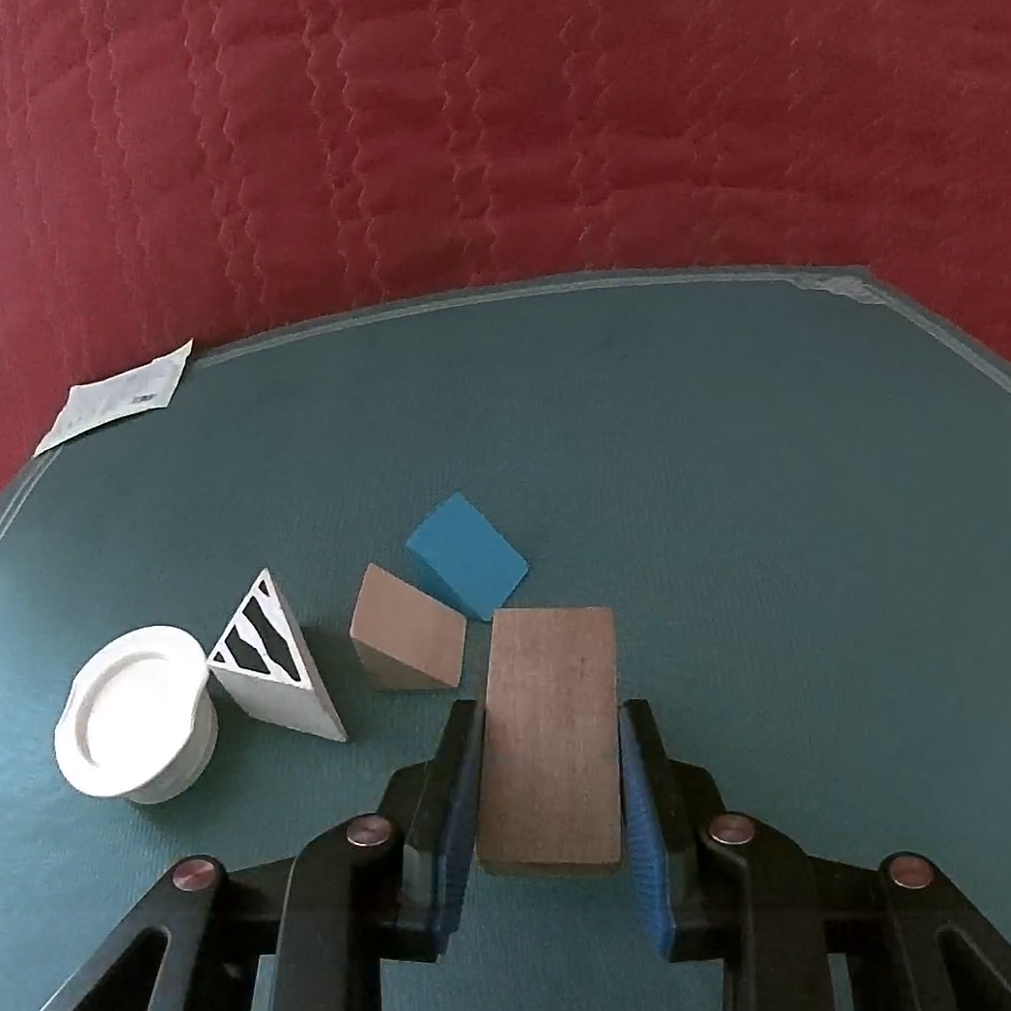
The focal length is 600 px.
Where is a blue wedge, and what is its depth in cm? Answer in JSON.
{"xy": [469, 555], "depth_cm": 19.7}
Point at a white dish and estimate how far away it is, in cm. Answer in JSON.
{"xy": [133, 726], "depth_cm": 14.3}
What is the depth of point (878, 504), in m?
0.229
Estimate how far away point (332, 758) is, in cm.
16.0
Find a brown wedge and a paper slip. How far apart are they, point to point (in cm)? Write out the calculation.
Brown wedge: at (407, 630), depth ≈ 17.5 cm
Paper slip: at (114, 396), depth ≈ 36.9 cm
Difference in the image plane ≈ 34.7 cm
Depth difference = 36.9 - 17.5 = 19.4 cm
Distance = √(difference in the image plane² + depth difference²) = √(34.7² + 19.4²) = 39.8 cm
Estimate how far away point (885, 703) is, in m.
0.160
